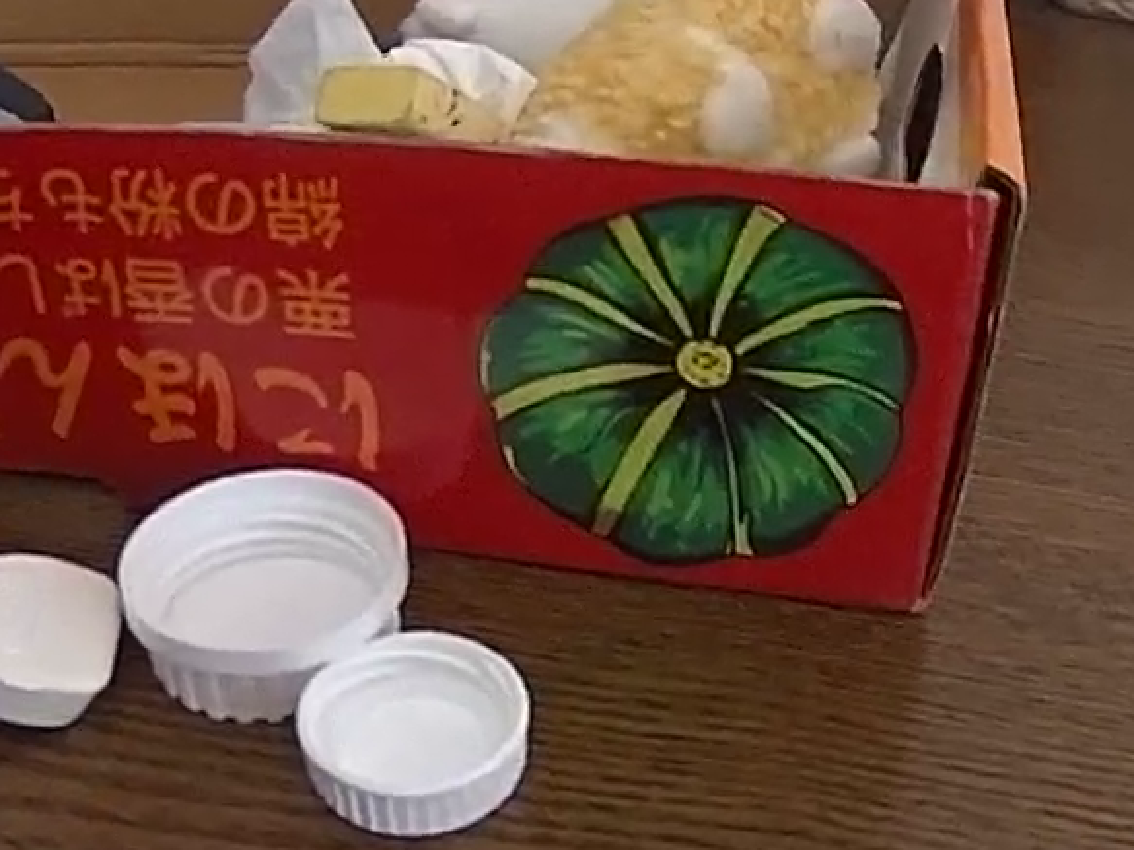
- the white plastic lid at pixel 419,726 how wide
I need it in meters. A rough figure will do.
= 0.03
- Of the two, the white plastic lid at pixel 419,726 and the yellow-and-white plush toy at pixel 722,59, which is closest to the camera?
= white plastic lid
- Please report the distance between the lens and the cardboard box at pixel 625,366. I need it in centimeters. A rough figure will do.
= 20
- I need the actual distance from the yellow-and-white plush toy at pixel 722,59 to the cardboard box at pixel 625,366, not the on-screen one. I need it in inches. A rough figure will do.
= 4
